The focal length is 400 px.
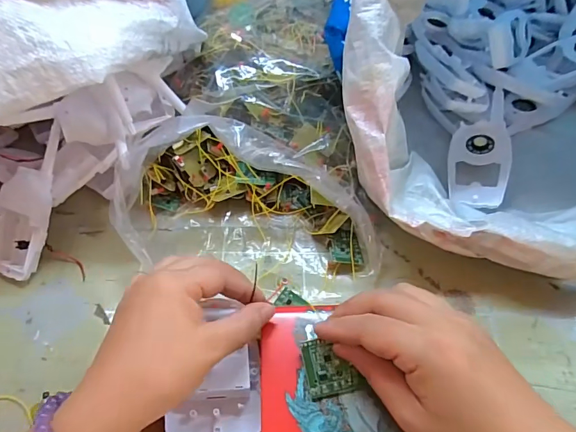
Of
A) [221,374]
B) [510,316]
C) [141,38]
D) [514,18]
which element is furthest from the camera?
[514,18]

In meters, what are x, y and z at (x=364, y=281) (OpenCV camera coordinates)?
(0.072, 0.063, 0.392)

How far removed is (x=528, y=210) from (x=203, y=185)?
0.341m

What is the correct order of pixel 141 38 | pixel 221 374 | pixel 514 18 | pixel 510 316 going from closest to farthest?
pixel 221 374 → pixel 141 38 → pixel 510 316 → pixel 514 18

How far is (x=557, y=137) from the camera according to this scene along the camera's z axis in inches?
19.89

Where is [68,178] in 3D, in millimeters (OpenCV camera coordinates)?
(-219, -37, 388)

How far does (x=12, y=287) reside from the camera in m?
0.383

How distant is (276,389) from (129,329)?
102 mm

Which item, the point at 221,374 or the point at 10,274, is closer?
the point at 221,374

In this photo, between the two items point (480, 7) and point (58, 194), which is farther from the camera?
point (480, 7)

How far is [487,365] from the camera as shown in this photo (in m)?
0.200

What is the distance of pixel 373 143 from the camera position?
34.2cm

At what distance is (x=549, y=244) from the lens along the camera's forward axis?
349 millimetres

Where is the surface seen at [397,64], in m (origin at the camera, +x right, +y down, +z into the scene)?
(0.086, -0.120, 0.329)

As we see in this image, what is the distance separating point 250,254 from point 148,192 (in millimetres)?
125

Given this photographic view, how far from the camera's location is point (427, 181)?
403 millimetres

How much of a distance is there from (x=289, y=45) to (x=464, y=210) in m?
0.263

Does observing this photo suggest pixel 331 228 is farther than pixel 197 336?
Yes

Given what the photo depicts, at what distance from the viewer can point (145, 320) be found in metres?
0.211

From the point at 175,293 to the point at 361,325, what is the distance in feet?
0.344

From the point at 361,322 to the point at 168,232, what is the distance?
0.262 meters

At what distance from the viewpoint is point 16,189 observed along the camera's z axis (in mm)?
382

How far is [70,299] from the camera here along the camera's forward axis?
15.03 inches
